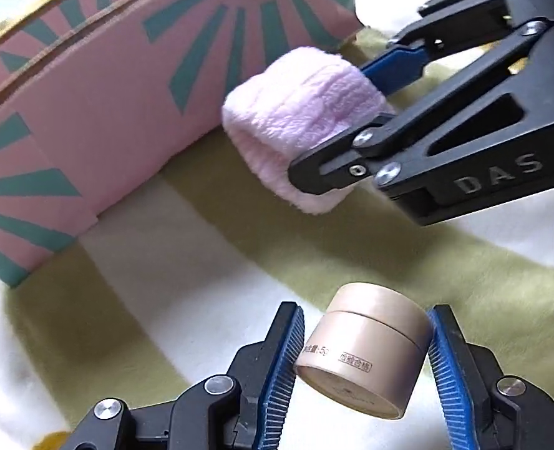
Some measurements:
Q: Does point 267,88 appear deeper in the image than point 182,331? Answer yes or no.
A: No
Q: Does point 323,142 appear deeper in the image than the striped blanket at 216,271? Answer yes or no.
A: No
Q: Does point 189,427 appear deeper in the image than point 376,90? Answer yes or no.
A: No
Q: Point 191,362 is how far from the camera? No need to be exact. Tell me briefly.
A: It's 18 cm away.
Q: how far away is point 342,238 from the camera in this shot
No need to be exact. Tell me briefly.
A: Close to 19 cm.
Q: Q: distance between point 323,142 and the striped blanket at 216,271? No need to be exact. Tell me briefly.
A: About 10 cm.
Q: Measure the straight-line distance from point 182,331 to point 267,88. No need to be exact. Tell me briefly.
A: I'd say 12 cm.
